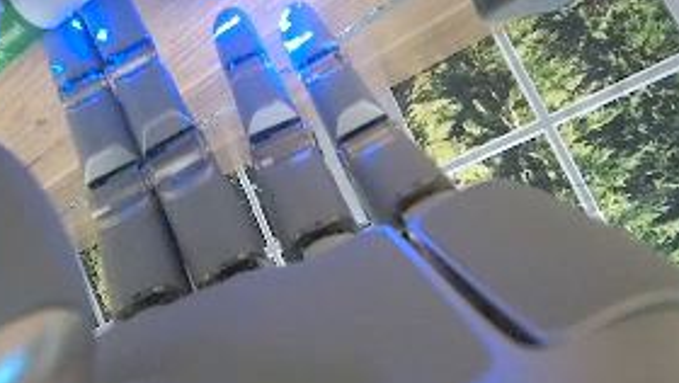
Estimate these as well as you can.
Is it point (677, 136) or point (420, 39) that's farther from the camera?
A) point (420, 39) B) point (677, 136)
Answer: B) point (677, 136)
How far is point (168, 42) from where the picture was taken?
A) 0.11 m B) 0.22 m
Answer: B) 0.22 m
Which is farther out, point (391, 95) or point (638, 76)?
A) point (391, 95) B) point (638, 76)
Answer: A) point (391, 95)
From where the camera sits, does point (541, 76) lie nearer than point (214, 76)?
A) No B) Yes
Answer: A) No
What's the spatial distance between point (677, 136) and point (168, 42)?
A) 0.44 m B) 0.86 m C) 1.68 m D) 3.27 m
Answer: A) 0.44 m
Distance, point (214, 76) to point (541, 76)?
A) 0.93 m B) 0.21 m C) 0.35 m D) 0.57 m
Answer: C) 0.35 m
